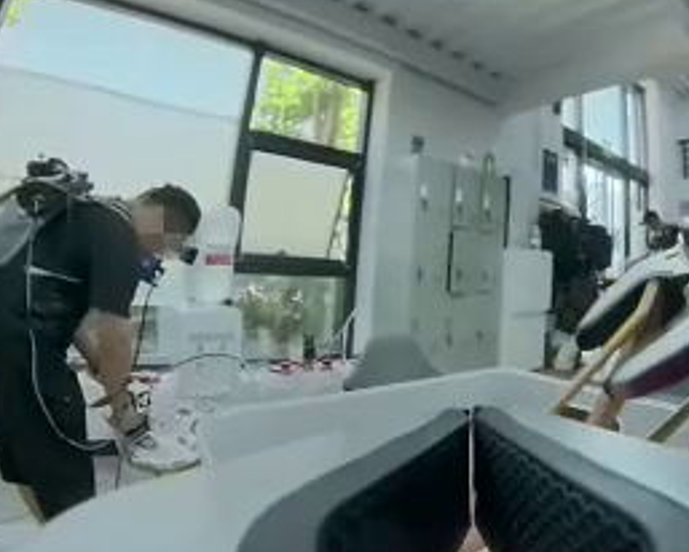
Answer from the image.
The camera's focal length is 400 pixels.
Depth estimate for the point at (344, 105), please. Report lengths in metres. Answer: around 3.304m
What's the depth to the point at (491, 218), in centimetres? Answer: around 307.9cm
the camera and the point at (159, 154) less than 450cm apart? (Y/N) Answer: Y
